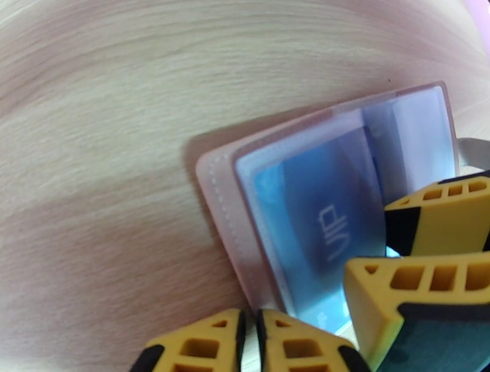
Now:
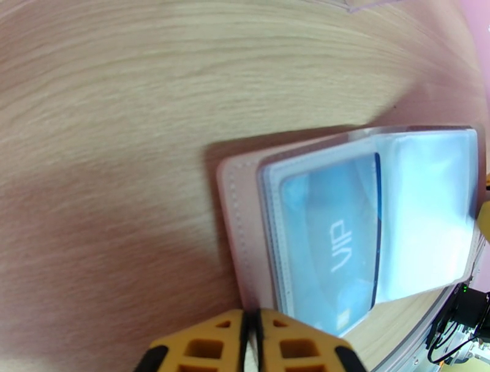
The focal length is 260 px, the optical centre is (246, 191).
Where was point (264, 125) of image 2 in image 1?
[244, 96]
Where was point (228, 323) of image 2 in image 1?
on the gripper
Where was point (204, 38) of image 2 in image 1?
[182, 22]
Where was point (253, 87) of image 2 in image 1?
[231, 61]
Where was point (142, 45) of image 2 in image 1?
[125, 32]
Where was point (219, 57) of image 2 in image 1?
[197, 36]
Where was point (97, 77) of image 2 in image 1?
[85, 63]
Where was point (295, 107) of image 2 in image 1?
[277, 78]
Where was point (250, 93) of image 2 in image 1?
[229, 67]
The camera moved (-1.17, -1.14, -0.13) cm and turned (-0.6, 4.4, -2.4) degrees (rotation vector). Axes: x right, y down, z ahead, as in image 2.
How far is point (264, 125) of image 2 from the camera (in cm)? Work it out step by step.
In image 1: (244, 96)
Lens distortion: small
Corrected for the turn = (244, 96) rotated by (0.6, -4.4, 2.4) degrees = (228, 92)
Disparity in x = 228 − 264 = -36 px
Pixels from centre = 228 − 246 = -18 px
Depth = (focal length × move right − pixels from centre × move ahead) / disparity = (260 × (-1.17) − (-18) × (-0.13)) / (-36) = (-304.2 − 2.34) / (-36) = -306.54 / (-36) = 8.5 cm
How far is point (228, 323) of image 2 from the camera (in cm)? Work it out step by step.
In image 1: it moves with the camera, so can't triangulate
Depth by eye ≈ 7.7 cm
